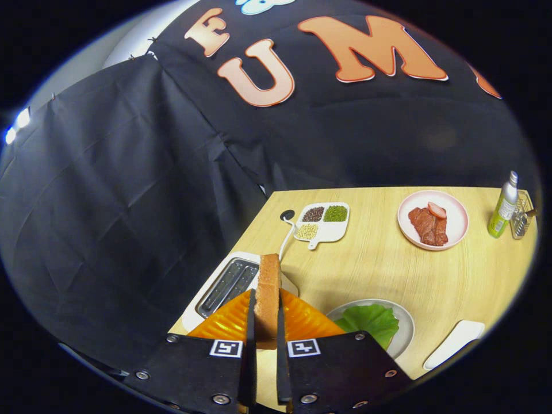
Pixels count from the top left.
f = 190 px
Query: For the log: distance between the pale wooden table seen at (387, 271) and the small white divided dish seen at (324, 221)? I need it in centimeters. Leave out the unit.
Result: 25.5
Query: Between the grey plate seen at (402, 325) and the spot at (236, 226), how far is it? I need it in centimeters. Leave out the unit.
Result: 101.9
Query: Kindly provide the distance between the spot at (188, 291) and the leafy greens seen at (371, 319). I need it in centimeters. Leave out the unit.
Result: 92.8
